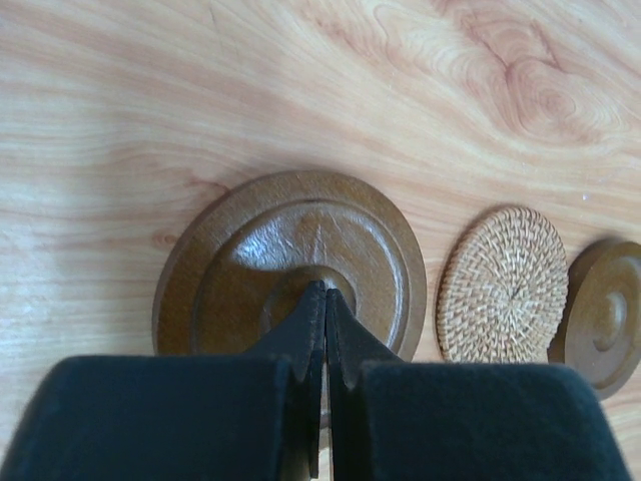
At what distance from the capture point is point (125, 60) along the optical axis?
11.4cm

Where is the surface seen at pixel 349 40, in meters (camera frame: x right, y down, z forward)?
(0.009, -0.078, 0.148)

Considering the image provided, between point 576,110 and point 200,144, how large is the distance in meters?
0.214

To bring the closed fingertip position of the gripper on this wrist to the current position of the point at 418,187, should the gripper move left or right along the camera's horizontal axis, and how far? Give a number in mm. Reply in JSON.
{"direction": "right", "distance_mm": 42}

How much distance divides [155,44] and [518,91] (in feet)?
0.559

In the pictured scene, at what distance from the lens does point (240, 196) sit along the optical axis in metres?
0.130

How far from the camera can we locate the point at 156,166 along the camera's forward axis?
123 mm

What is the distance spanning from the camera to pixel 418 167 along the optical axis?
0.568ft

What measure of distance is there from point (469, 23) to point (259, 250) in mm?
141

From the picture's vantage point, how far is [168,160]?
12.4 cm

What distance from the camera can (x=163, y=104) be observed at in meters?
0.121

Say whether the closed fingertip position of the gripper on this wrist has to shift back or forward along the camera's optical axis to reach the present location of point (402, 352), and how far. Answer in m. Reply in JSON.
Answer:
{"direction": "forward", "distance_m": 0.019}

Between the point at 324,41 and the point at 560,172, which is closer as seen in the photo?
the point at 324,41

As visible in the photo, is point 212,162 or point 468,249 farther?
point 468,249

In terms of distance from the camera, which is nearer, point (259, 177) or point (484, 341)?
point (259, 177)

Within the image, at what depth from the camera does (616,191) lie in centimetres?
25.7

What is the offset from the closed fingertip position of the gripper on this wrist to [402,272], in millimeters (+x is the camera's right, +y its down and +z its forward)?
(32, -7, 13)

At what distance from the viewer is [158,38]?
118mm

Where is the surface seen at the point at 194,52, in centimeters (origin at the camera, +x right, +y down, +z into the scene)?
(-4.2, -6.1, 12.3)

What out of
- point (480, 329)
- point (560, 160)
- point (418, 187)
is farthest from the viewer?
point (560, 160)

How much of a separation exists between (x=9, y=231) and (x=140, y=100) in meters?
0.052

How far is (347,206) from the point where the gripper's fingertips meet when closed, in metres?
0.034

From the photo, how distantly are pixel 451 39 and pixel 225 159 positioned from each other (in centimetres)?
11.6

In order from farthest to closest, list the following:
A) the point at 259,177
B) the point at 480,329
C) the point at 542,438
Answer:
the point at 480,329
the point at 259,177
the point at 542,438

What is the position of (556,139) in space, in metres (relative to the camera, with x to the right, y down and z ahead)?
(0.129, -0.059, 0.218)

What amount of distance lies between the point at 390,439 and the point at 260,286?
0.109 metres

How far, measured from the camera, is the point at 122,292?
0.402 ft
